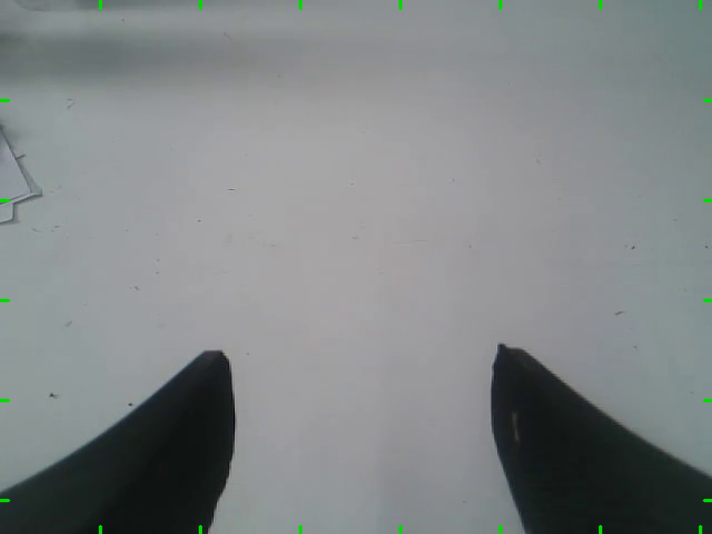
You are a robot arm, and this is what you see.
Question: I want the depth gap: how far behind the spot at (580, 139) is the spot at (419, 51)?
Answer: 9.7 centimetres

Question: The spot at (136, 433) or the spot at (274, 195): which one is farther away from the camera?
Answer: the spot at (274, 195)

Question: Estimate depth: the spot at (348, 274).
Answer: 33.1 centimetres

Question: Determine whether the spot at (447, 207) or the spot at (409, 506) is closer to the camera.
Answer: the spot at (409, 506)

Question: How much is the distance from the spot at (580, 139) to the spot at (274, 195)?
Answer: 23.8 centimetres

